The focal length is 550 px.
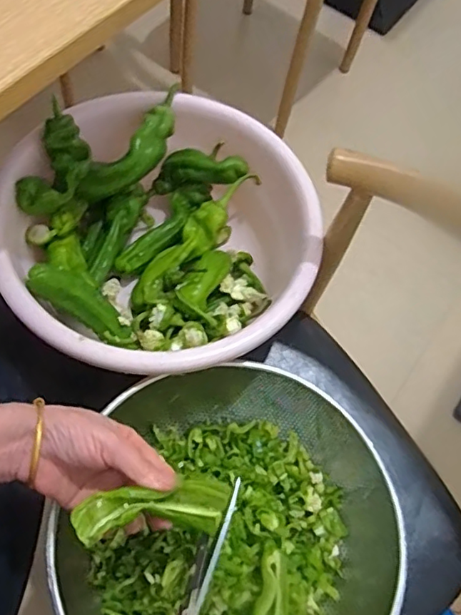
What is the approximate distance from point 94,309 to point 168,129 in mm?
226

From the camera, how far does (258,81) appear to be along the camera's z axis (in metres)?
1.85

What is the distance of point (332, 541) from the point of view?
54.7cm

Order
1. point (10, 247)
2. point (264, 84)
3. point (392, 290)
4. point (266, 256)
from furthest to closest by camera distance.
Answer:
point (264, 84), point (392, 290), point (266, 256), point (10, 247)

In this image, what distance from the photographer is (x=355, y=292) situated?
1.17 meters

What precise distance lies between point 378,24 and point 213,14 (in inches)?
19.37

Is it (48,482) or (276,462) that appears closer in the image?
(48,482)

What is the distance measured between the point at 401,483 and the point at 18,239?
487 mm

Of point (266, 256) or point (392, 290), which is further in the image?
point (392, 290)

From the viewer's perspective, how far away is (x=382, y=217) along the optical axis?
3.897ft

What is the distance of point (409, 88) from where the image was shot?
1.65m

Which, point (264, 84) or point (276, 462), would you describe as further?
point (264, 84)

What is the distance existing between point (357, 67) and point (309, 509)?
1392 millimetres

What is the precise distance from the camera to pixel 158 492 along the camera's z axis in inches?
15.30

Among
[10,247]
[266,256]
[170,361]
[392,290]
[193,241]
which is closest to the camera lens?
[170,361]

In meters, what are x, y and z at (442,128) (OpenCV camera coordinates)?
(0.654, -0.551, 1.723)

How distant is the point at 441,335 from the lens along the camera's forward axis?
3.790 ft

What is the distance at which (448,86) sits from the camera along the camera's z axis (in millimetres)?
1662

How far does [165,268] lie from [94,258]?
3.18 inches

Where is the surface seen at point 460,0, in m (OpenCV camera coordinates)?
(0.675, -0.902, 1.648)

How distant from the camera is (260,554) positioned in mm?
490

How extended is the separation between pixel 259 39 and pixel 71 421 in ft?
5.43

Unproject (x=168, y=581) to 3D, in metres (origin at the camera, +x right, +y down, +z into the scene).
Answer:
(-0.052, 0.227, 0.452)
